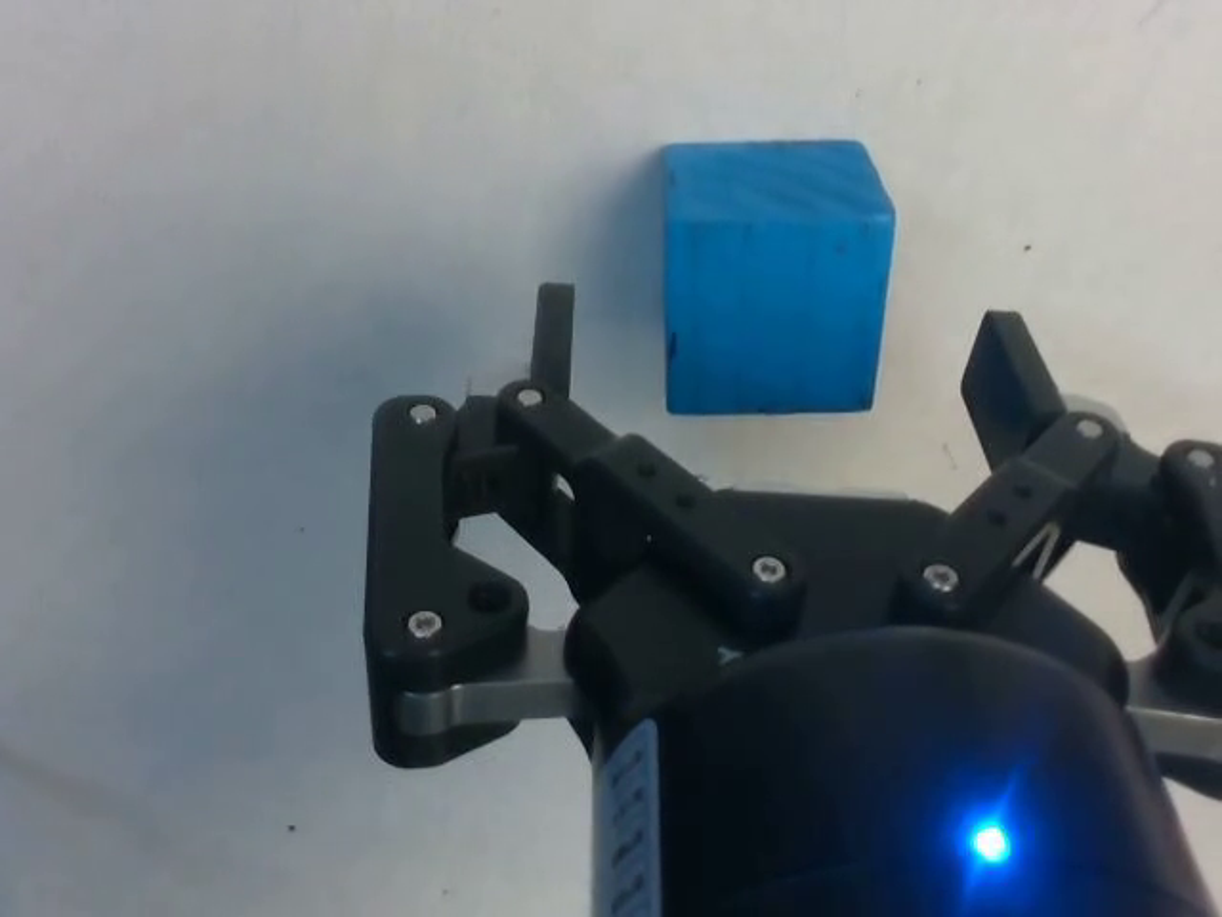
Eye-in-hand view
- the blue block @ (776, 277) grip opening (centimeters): 5
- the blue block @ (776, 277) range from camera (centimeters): 26
